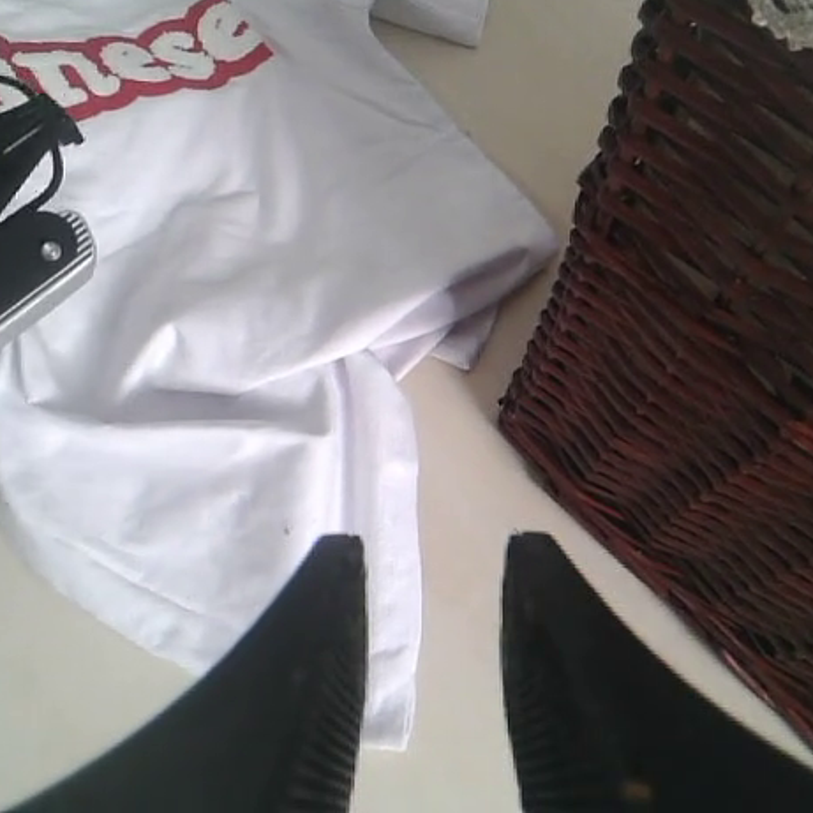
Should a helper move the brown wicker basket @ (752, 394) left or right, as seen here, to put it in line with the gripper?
Left

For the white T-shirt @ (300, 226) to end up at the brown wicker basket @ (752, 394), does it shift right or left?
Right

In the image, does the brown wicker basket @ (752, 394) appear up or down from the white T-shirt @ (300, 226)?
Down

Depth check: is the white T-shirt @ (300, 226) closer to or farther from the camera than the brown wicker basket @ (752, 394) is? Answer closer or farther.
Farther

